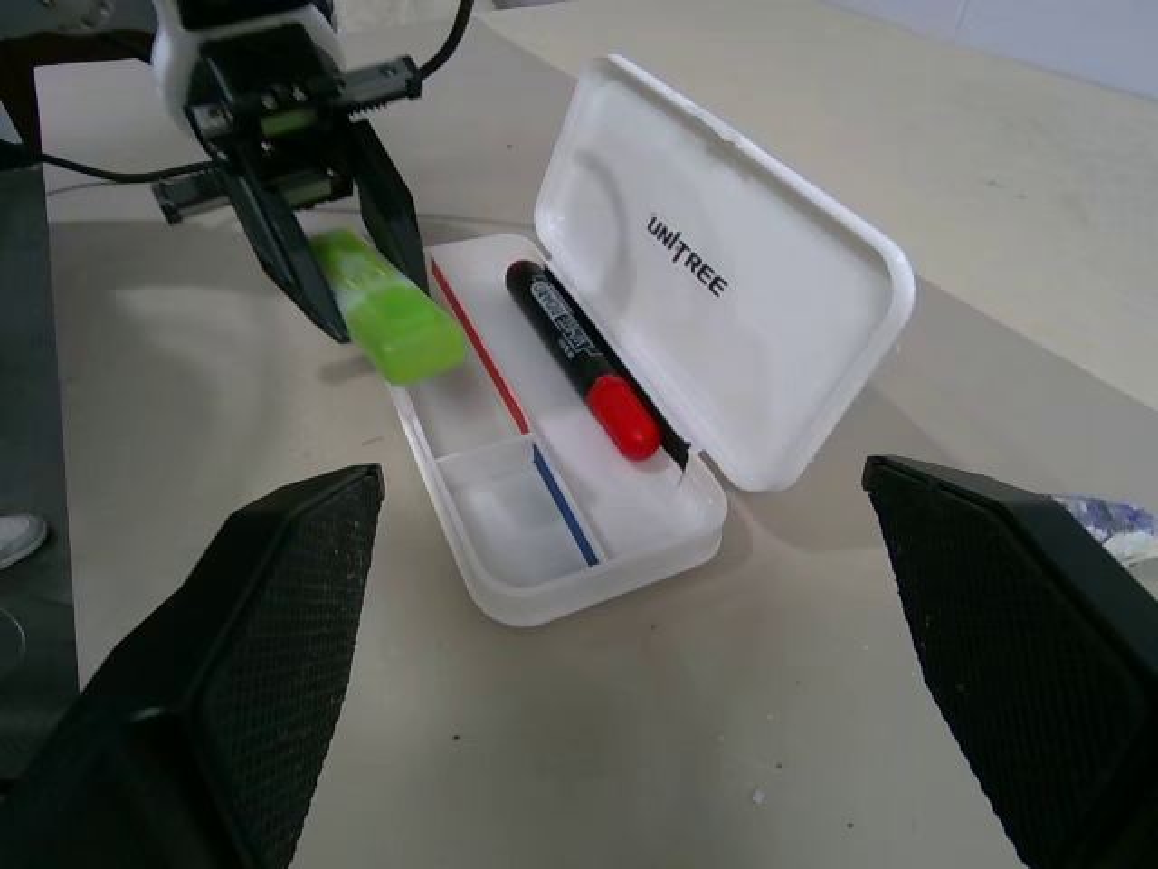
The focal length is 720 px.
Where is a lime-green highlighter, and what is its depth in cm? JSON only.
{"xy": [408, 335], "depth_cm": 22.1}
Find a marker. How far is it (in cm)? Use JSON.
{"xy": [581, 352], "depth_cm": 27.8}
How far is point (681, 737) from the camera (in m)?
0.189
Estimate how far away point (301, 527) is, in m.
0.076
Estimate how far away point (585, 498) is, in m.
0.249
